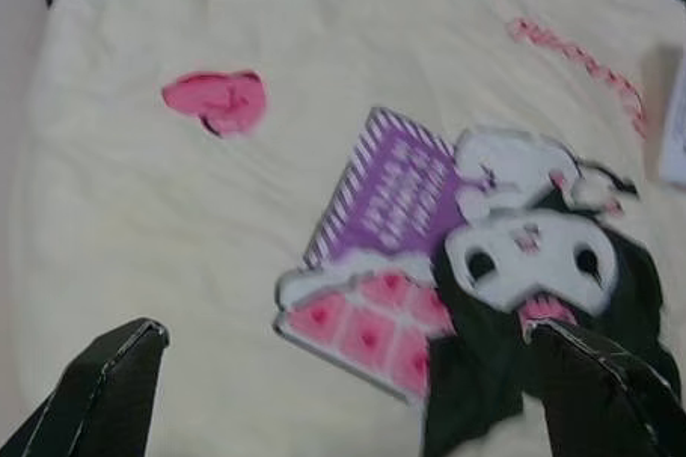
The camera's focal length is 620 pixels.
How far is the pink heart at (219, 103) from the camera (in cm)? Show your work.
Physical size ≈ 6.6 cm
Endpoints: (169, 105), (266, 102)
Apparent size = sqrt((266 - 169)^2 + (105 - 102)^2) = 97 px
Depth = focal length * physical size / apparent size = 620 * 6.6 / 97 = 42.2 cm
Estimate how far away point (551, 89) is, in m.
0.455
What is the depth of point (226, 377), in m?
0.314
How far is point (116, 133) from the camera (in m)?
0.401
